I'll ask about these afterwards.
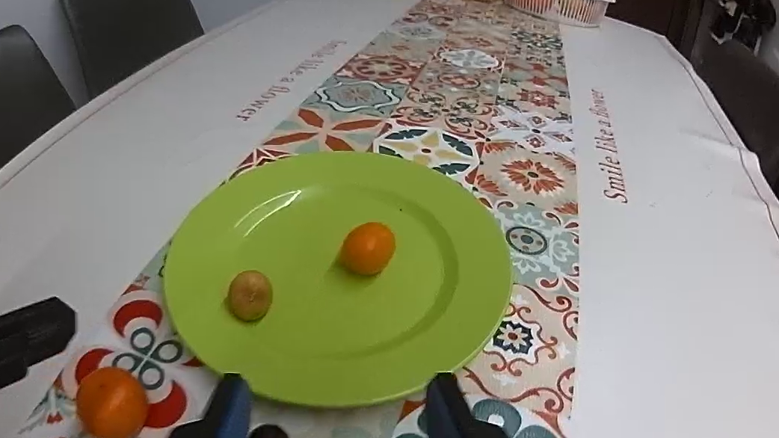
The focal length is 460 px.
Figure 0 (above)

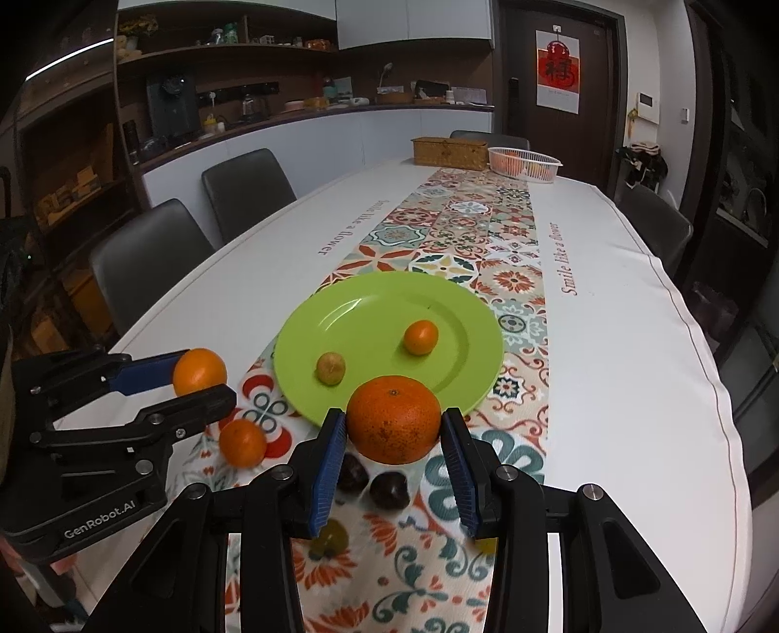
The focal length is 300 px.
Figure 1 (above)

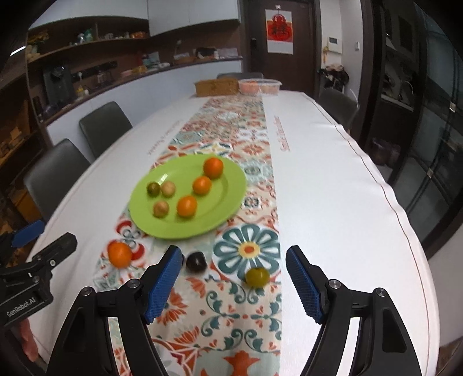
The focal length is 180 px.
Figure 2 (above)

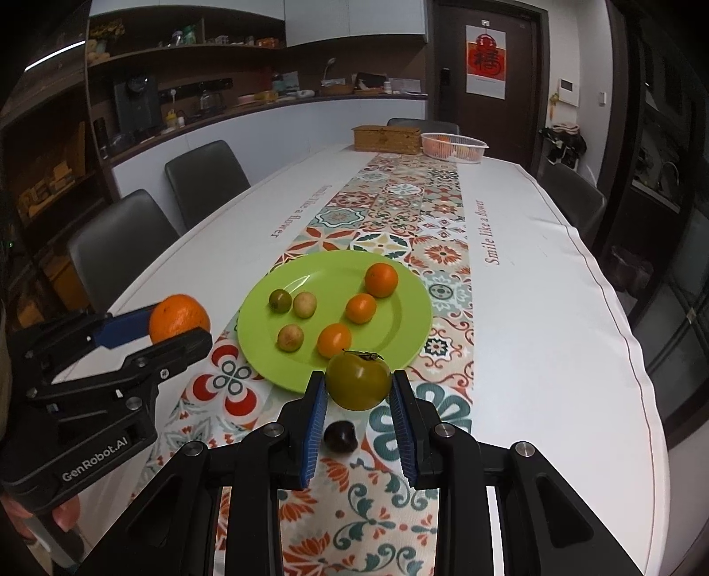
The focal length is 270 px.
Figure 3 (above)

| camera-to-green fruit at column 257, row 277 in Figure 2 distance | 7.4 in |
